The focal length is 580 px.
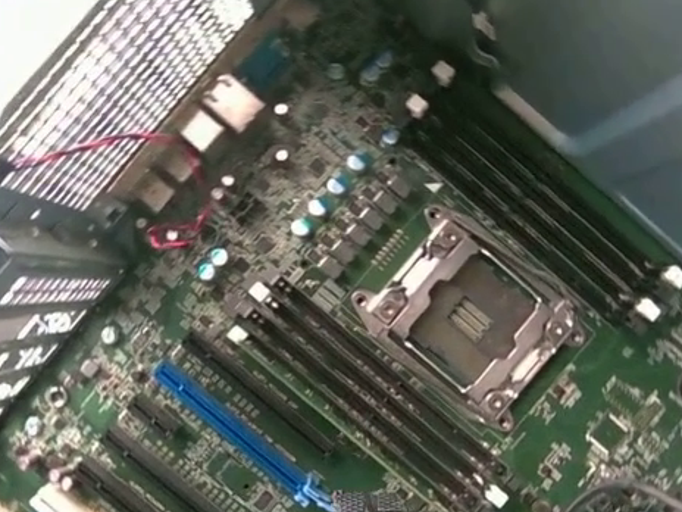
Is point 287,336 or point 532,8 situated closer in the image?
point 532,8

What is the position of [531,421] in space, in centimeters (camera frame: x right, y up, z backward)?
(9.5, -8.3, -28.5)

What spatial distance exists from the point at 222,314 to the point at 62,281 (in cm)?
8.1

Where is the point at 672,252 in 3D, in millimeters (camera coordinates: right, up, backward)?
(165, 2, -287)

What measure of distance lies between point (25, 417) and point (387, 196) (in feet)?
0.68

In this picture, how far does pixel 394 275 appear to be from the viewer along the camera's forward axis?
286mm

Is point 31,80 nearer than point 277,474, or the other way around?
point 31,80

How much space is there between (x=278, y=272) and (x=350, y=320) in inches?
1.77

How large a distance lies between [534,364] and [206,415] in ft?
0.53

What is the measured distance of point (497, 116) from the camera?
11.53 inches

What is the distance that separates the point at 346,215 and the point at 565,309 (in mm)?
118

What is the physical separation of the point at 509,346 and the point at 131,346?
0.19 meters

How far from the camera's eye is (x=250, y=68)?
28.0cm

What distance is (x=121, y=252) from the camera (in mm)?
282

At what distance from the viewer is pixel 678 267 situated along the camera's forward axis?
10.79 inches

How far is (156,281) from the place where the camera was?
284 millimetres

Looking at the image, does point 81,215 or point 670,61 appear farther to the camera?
point 81,215

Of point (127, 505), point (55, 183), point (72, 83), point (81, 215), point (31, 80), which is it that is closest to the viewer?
point (31, 80)

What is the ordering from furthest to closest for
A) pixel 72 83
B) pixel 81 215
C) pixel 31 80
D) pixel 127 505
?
pixel 127 505, pixel 81 215, pixel 72 83, pixel 31 80

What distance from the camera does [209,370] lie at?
0.28 m

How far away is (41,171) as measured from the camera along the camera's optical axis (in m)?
0.20

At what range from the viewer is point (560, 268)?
0.29 metres

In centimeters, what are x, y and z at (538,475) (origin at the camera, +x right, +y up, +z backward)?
(10.0, -11.1, -28.3)
